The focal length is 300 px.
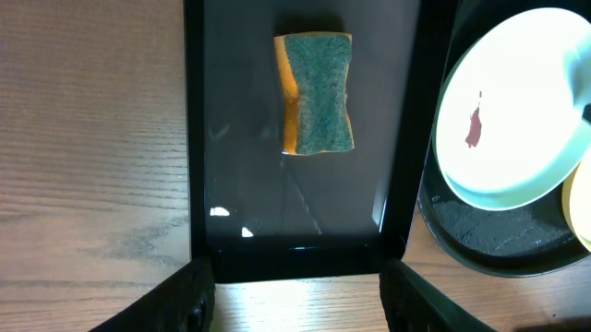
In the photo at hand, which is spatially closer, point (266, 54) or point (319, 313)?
point (266, 54)

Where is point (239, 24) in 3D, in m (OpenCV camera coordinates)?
(-0.043, -0.106, 0.223)

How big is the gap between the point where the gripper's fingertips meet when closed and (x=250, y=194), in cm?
17.6

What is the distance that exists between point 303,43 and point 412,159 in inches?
5.29

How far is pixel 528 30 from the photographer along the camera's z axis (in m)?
0.261

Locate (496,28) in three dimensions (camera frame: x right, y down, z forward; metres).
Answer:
(0.163, -0.114, 0.243)

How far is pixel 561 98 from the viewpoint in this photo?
0.294m

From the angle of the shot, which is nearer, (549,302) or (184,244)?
(184,244)

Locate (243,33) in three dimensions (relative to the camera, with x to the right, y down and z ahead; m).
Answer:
(-0.041, -0.100, 0.225)

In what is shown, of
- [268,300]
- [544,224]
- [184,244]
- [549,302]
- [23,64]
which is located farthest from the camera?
[549,302]

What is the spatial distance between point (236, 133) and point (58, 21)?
141mm

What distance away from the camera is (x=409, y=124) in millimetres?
263

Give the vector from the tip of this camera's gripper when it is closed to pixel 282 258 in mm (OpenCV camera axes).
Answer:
(-14, 53, 188)

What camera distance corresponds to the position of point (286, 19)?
0.228 metres

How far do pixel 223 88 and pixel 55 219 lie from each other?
174mm

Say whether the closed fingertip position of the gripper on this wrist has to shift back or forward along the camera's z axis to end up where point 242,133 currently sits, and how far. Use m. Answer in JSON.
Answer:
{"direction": "forward", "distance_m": 0.153}

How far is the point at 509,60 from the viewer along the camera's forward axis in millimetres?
270

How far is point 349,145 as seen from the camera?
240 mm

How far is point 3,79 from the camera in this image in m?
0.206

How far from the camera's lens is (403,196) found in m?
0.274

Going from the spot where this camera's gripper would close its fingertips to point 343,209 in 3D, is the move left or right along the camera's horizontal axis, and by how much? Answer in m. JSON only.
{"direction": "right", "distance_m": 0.046}

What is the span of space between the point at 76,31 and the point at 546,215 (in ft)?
1.604

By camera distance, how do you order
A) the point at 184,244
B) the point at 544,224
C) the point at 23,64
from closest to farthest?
the point at 23,64, the point at 184,244, the point at 544,224

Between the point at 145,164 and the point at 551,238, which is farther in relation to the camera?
the point at 551,238

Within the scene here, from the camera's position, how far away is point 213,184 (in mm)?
257

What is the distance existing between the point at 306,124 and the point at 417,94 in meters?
0.103

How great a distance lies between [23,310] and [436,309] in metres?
0.344
